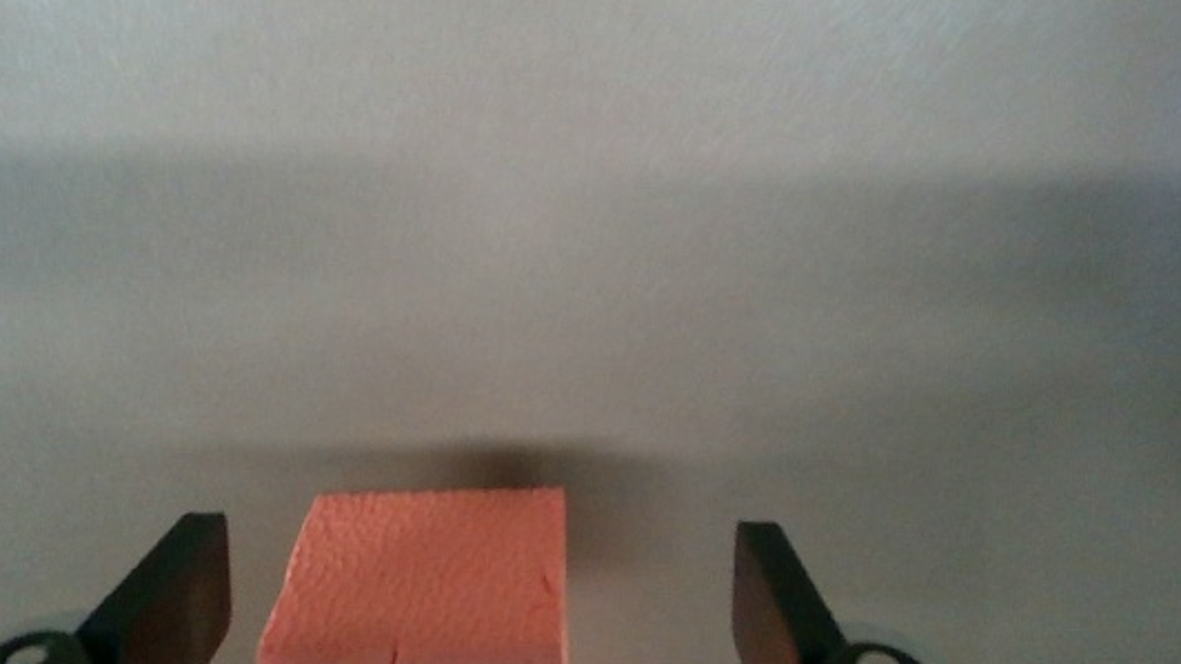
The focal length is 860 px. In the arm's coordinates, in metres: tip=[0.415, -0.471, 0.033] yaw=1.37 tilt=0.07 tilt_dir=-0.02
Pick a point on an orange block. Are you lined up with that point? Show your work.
Orange block: at (414, 631)
Spot straight below the gripper: (483, 565)
Error right in the image: about -0.012 m
Error up in the image: about -0.003 m
Image right, in the arm's axes = (cos(yaw), sin(yaw)) = (cos(1.37), sin(1.37)) = (0.199, 0.980)
Image up, in the arm's axes = (-sin(yaw), cos(yaw)) = (-0.980, 0.199)
Move = error right * image right + error up * image up = -0.012 * (0.199, 0.980) + (-0.003) * (-0.980, 0.199) = (0.001, -0.012) m
New position = tip + move = (0.415, -0.471) + (0.001, -0.012) = (0.416, -0.483) m
Distance to move = sqrt(0.001^2 + (-0.012)^2) = 0.012 m
Lined up (within 0.02 m)? 0.012 < 0.02, so yes
